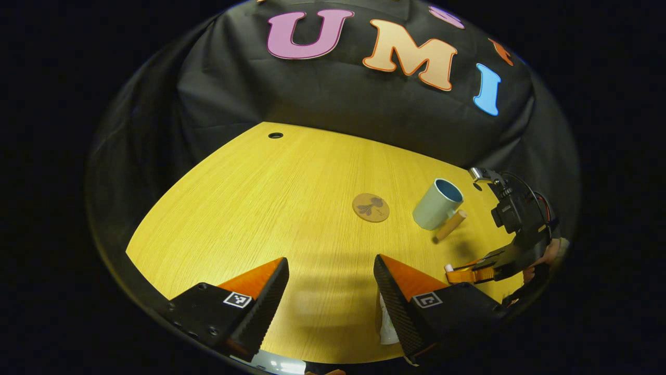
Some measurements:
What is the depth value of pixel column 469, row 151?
55.8 centimeters.
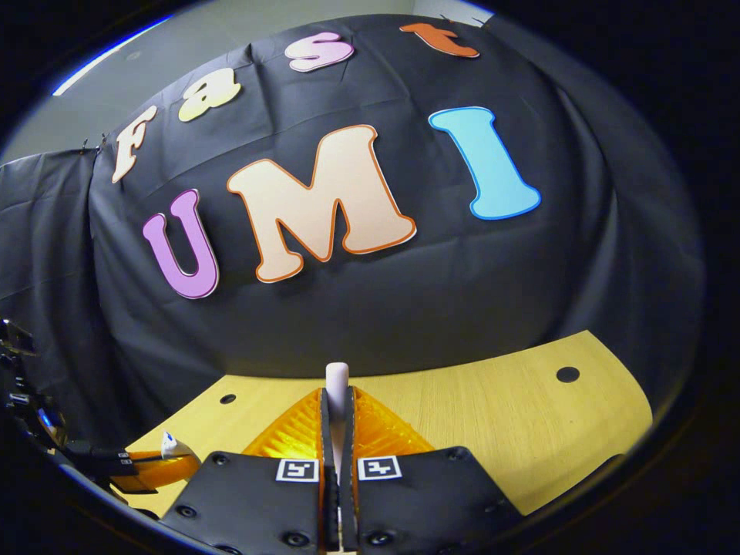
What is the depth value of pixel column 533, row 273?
45.8 centimeters.
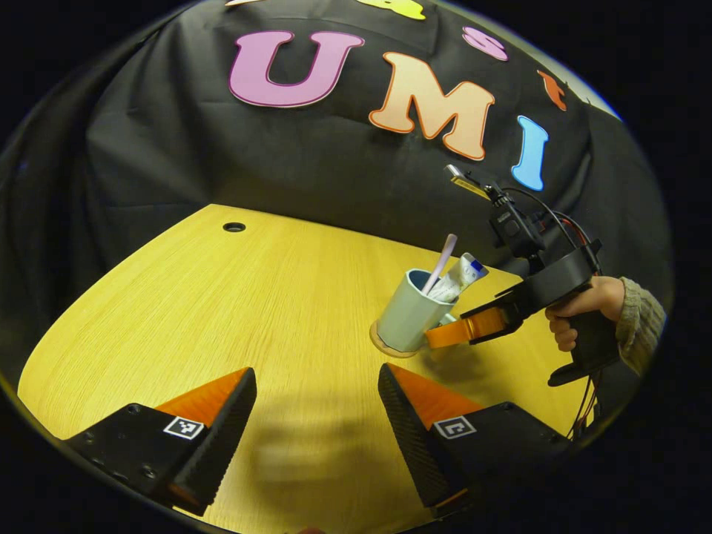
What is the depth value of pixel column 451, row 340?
24.1 centimeters.
